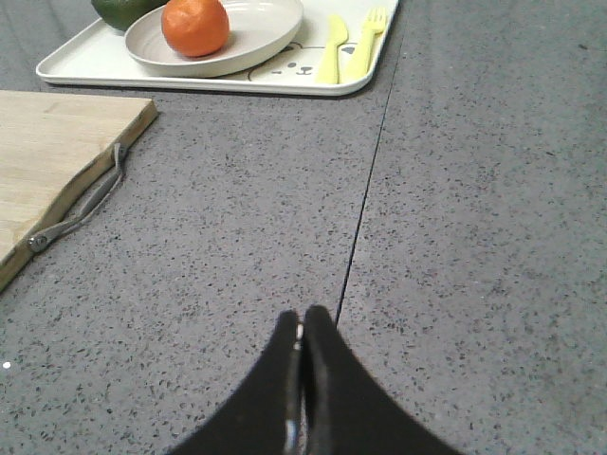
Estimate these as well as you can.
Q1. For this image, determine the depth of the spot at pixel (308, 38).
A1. 519 mm

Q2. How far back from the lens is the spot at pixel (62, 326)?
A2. 278 mm

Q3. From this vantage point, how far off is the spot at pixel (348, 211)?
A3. 319 mm

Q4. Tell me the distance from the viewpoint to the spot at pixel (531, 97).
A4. 394 mm

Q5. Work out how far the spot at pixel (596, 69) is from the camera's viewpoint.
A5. 413 mm

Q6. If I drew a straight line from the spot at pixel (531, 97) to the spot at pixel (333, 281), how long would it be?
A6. 250 mm

